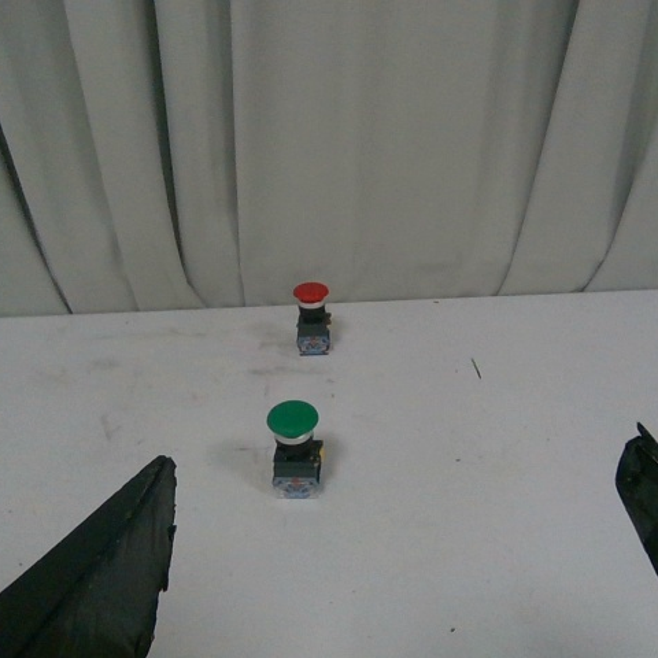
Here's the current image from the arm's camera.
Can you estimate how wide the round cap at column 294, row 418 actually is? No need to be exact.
36 millimeters
